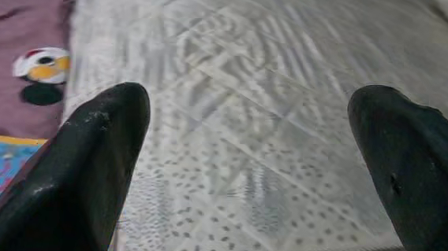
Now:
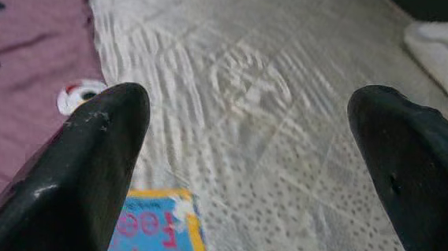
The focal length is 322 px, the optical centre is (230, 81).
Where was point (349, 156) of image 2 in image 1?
[315, 120]
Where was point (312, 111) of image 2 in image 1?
[285, 74]
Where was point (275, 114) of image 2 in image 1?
[238, 77]
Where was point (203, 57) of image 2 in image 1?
[176, 25]
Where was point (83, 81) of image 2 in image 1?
[43, 47]
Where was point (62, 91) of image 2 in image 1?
[21, 56]
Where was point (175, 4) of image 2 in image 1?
out of view
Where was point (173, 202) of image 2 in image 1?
hidden
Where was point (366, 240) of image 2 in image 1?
[306, 206]
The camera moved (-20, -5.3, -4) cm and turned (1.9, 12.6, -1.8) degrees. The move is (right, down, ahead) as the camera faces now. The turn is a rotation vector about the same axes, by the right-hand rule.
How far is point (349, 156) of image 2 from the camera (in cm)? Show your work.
Same point in image 1: (315, 120)
Lens distortion: small
With the camera's turn undone = (315, 120) rotated by (-1.9, -12.6, 1.8) degrees = (241, 131)
Parallax in x = 241 - 349 = -108 px
Pixels from centre = 241 - 230 = 11 px
Depth = (focal length * move right - pixels from centre * move ahead) / parallax = (322 * (-20) - 11 * (-4)) / (-108) = (-6440 - (-44)) / (-108) = -6396 / (-108) = 59.2 cm
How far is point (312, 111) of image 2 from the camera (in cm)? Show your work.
Same point in image 1: (285, 74)
Lens distortion: small
With the camera's turn undone = (285, 74) rotated by (-1.9, -12.6, 1.8) degrees = (214, 85)
Parallax in x = 214 - 312 = -98 px
Pixels from centre = 214 - 230 = -16 px
Depth = (focal length * move right - pixels from centre * move ahead) / parallax = (322 * (-20) - (-16) * (-4)) / (-98) = (-6440 - 64) / (-98) = -6504 / (-98) = 66.4 cm
